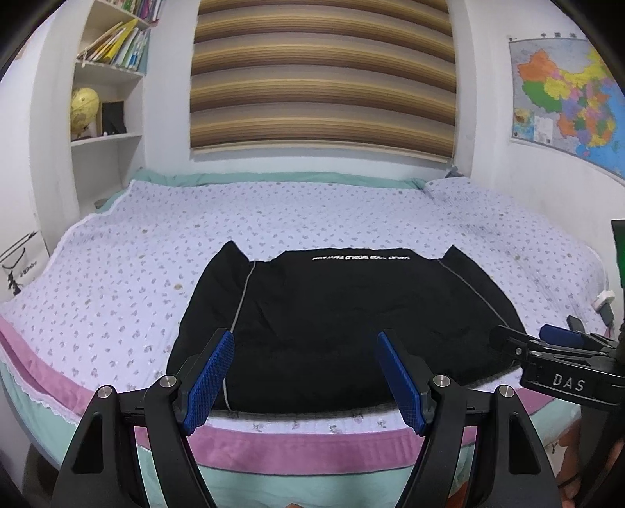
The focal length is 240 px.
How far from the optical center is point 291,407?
216 millimetres

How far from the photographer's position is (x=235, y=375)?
220 mm

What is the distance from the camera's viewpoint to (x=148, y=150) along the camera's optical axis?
3.289 ft

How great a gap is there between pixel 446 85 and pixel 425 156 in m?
0.466

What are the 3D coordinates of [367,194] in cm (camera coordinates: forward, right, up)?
(101.9, 26.5, 32.3)

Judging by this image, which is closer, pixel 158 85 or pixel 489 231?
pixel 489 231

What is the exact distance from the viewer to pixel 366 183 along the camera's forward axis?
112.1 centimetres

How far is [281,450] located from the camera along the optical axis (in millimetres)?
197

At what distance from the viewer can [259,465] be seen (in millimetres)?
179

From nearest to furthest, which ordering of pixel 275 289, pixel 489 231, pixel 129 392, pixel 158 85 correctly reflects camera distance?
1. pixel 129 392
2. pixel 275 289
3. pixel 489 231
4. pixel 158 85

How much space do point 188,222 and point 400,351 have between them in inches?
31.40

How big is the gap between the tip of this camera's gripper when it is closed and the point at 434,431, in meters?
0.089

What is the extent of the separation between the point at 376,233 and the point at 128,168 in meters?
1.371

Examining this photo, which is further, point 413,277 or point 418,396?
point 413,277

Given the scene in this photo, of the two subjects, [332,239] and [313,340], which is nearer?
[313,340]

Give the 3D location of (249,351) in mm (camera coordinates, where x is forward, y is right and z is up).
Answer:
(245, -62, -90)

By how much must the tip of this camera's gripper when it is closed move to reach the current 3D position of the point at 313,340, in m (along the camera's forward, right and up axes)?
(0.137, 0.007, -0.048)

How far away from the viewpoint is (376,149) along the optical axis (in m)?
1.067

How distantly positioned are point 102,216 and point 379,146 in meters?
1.316

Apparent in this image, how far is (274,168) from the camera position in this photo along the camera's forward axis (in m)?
1.124

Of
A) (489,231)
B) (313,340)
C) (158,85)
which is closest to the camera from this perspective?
(313,340)

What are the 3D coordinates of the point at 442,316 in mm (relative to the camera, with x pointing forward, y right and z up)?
(295, 187, -68)

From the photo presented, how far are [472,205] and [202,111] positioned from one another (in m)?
1.298

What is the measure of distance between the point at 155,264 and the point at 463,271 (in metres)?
0.696

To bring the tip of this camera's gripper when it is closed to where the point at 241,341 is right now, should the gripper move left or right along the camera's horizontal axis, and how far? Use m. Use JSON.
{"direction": "left", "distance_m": 0.074}

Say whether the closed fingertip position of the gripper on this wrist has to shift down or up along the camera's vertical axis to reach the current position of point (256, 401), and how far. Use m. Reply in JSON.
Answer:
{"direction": "down", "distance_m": 0.098}

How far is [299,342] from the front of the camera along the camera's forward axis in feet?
0.873
